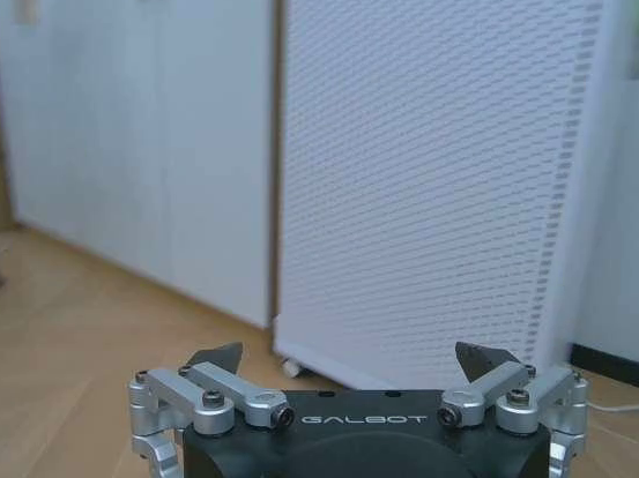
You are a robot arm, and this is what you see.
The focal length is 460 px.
Point (405, 1) is how far from the camera?
Answer:
0.710 meters
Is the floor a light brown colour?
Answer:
Yes, the floor is light brown.
The tall white perforated appliance @ (440, 159) and point (5, 351): how much farther off is the second one?
Answer:
0.380 meters
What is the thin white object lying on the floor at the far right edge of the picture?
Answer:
A white cable
farther from camera: point (76, 202) than point (474, 73)?
Answer:
yep
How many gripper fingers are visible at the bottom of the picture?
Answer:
Two
